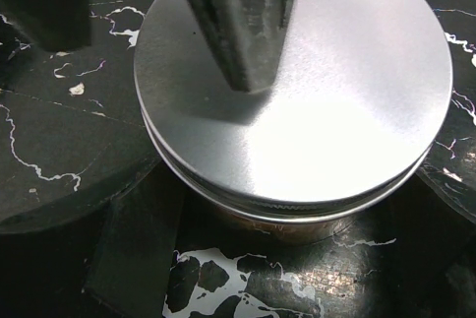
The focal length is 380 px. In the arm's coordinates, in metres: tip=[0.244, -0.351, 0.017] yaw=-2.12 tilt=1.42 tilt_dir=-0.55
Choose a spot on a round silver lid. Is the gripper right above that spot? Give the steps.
Round silver lid: pixel (354, 109)
Going straight down, the gripper lands at: (290, 155)
Gap right in the image ≈ 0.016 m
Gap up in the image ≈ -0.014 m (measured in the arm's xy plane; from this camera angle, the point appears above the landing spot)
Image right, in the arm's axes = (cos(yaw), sin(yaw)) = (cos(-2.12), sin(-2.12)) = (-0.522, -0.853)
Image up, in the arm's axes = (-sin(yaw), cos(yaw)) = (0.853, -0.522)
Move = gap right × image right + gap up × image up = 0.016 × (-0.522, -0.853) + (-0.014) × (0.853, -0.522) = (-0.020, -0.006) m
New position = tip + move = (0.244, -0.351) + (-0.020, -0.006) = (0.224, -0.357) m
Length of the move = √((-0.020)² + (-0.006)²) = 0.021 m
Lined up (within 0.02 m)? 0.021 ≥ 0.02, so no
